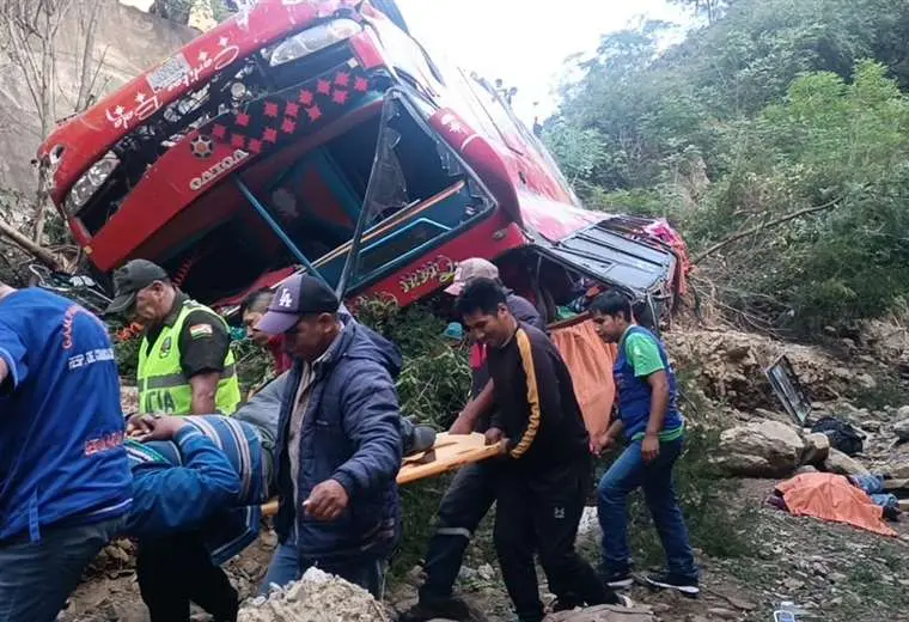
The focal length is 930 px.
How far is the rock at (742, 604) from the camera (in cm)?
414.1
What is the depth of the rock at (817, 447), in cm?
699.2
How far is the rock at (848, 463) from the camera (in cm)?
710.5
